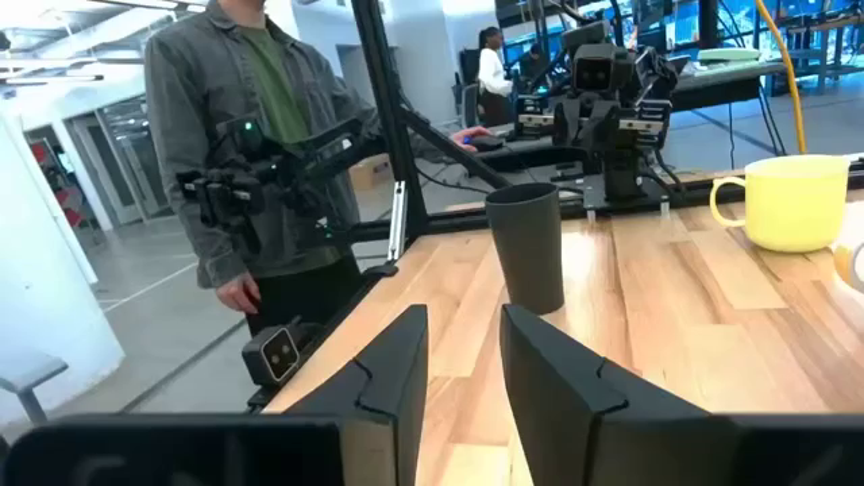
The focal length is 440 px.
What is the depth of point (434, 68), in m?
4.822
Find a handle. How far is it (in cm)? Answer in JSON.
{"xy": [724, 181], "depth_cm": 61.6}
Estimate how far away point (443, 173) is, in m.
0.895
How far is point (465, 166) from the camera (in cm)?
74.0
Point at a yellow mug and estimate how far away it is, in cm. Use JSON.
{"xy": [797, 186], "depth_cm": 44.5}
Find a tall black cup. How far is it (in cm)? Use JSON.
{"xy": [523, 211], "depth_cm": 43.4}
